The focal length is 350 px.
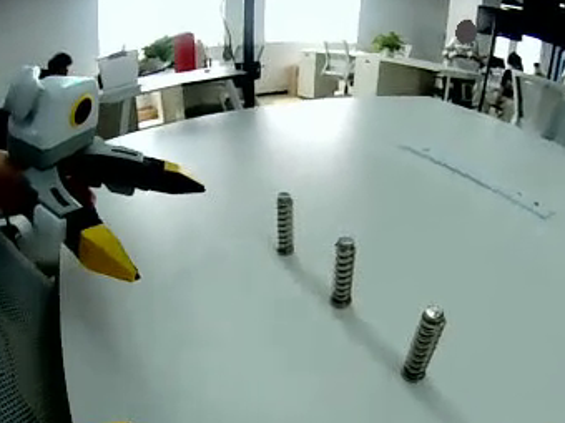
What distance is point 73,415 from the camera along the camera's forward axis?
178mm

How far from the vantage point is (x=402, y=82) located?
11.343ft

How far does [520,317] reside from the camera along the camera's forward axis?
0.788ft

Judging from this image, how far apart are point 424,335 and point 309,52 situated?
15.032 feet

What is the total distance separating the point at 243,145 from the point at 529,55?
4.867 m

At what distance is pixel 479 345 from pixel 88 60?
4690 millimetres

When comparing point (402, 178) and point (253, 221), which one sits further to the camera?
point (402, 178)

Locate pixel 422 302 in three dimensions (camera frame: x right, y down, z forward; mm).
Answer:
(115, 74, 266)

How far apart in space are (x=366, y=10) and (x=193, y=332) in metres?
5.131

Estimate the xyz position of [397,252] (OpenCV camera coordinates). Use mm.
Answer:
(112, 39, 329)

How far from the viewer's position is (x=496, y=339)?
223 millimetres

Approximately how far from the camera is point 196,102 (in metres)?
2.927

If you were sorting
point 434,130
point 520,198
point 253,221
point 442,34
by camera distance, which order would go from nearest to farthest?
point 253,221, point 520,198, point 434,130, point 442,34

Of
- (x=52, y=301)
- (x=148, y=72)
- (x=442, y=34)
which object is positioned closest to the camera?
(x=52, y=301)

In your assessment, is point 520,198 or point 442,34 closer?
point 520,198

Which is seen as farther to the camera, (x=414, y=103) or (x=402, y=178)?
(x=414, y=103)

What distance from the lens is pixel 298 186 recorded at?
46.4 centimetres

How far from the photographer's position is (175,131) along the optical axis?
748mm

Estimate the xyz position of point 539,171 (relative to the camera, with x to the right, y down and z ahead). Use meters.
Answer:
(0.503, -0.101, 0.566)

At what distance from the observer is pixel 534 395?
173 mm

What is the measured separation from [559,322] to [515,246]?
0.405 feet

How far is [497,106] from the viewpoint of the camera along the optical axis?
3.125 m

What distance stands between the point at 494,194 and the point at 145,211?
19.12 inches
